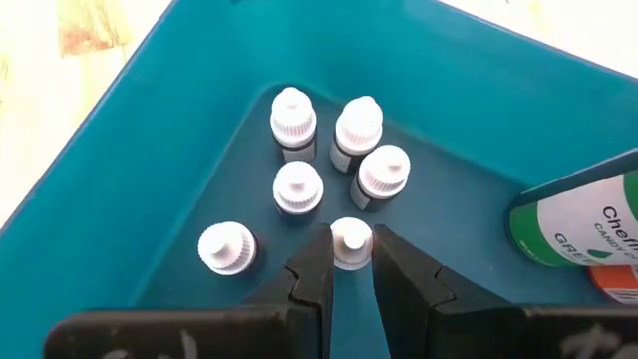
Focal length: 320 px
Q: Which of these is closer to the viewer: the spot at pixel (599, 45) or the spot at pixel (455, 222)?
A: spot at pixel (455, 222)
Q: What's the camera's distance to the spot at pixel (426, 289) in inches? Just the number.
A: 2.5
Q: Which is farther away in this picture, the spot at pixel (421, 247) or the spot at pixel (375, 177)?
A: spot at pixel (421, 247)
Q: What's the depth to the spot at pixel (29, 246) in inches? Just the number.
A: 3.4
